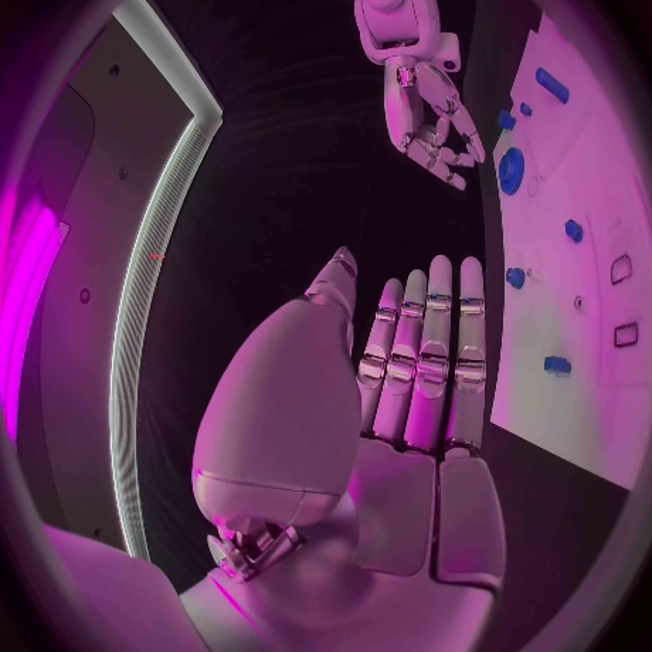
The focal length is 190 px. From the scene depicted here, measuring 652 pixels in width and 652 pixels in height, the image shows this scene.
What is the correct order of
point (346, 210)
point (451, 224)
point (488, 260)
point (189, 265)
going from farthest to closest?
point (189, 265)
point (346, 210)
point (451, 224)
point (488, 260)

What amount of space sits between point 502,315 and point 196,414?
1.105m

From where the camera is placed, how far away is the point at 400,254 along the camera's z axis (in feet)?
2.071

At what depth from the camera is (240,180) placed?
93.3 cm

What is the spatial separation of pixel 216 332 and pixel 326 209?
649mm

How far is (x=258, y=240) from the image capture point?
2.666 feet

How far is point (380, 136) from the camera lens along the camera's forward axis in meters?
0.733

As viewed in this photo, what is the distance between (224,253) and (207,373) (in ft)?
1.540

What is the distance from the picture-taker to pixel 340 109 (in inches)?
32.86

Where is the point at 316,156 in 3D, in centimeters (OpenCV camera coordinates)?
(-5.0, -66.0, 80.8)

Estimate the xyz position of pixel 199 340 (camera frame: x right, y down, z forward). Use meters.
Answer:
(-0.616, 0.058, 0.827)

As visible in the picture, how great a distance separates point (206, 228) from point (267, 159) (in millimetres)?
466

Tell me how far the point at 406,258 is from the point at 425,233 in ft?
0.367

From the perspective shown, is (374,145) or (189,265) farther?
(189,265)

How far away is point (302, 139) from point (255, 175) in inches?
11.73

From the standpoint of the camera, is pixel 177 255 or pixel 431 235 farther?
pixel 177 255

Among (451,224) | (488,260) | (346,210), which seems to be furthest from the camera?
(346,210)

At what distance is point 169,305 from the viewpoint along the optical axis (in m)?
0.935

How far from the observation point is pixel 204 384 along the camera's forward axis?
30.96 inches

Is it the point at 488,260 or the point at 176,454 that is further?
the point at 176,454

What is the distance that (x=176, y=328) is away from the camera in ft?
2.912

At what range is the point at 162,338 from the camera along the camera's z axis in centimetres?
91.4

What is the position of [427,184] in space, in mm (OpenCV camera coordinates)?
(406, -458, 638)
